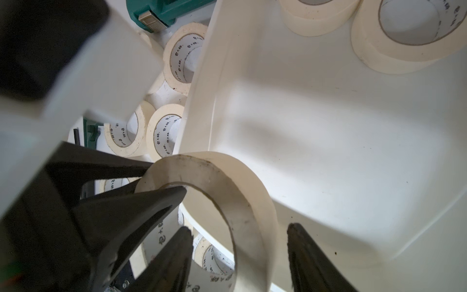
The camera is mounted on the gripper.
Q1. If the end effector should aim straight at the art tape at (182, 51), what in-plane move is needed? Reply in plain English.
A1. Adjust 9.9cm to the left and 9.5cm up.

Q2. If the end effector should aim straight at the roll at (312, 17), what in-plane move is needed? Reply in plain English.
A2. Adjust 10.0cm to the right and 13.1cm up.

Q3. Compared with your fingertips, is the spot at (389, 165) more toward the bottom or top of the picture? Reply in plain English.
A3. The spot at (389, 165) is closer to the top edge than the fingertips.

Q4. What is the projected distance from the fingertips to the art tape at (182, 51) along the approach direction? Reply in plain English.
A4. It's 27.0cm.

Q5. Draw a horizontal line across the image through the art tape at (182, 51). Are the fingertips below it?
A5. Yes.

